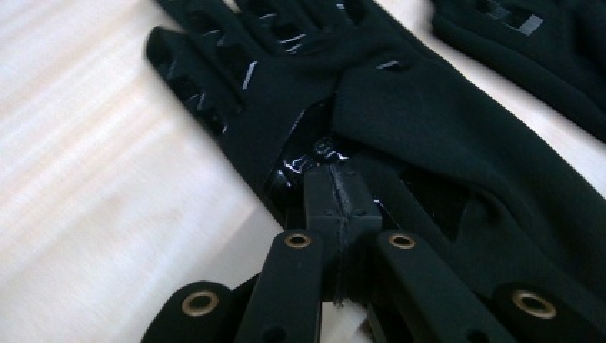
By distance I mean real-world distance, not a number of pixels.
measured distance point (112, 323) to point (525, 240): 13.4 centimeters
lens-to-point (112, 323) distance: 10.2 centimeters
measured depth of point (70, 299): 10.3 centimeters
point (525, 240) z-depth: 9.4 centimeters
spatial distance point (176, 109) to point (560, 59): 17.2 centimeters
